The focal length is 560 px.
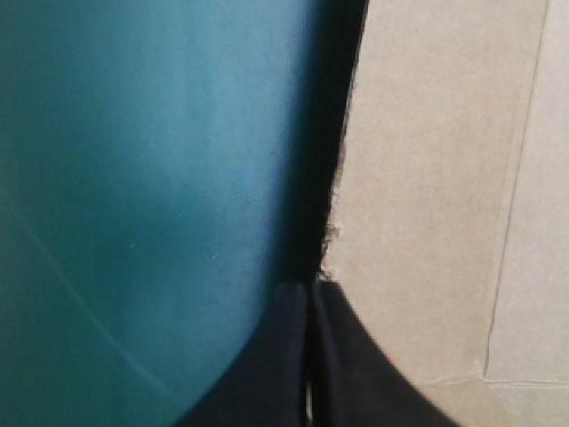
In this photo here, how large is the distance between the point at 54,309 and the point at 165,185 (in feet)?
0.18

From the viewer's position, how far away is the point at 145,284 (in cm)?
20.2

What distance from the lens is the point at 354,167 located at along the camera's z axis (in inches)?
7.90

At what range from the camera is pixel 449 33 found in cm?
21.6

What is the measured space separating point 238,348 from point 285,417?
0.476ft

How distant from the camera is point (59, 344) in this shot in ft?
0.65

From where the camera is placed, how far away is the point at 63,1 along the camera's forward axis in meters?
0.18

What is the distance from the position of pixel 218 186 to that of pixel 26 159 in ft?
0.20

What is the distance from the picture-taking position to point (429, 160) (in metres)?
0.22

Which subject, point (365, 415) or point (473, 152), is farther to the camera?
point (473, 152)

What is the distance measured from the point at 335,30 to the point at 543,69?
97mm

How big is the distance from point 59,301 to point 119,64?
0.08 metres

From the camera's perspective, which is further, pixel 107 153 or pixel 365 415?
pixel 107 153

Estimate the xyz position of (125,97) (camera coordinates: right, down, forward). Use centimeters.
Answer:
(-5.4, -3.9, 19.2)

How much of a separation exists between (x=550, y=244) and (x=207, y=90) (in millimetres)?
164

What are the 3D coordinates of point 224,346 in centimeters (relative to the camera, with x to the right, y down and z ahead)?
(-2.2, 4.9, 21.2)

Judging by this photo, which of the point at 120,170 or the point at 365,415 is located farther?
the point at 120,170

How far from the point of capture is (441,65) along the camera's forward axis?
21.5 cm

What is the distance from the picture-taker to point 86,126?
0.19 metres

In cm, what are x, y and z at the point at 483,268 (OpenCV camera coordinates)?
(8.4, 2.3, 23.9)

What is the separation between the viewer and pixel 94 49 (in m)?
0.19
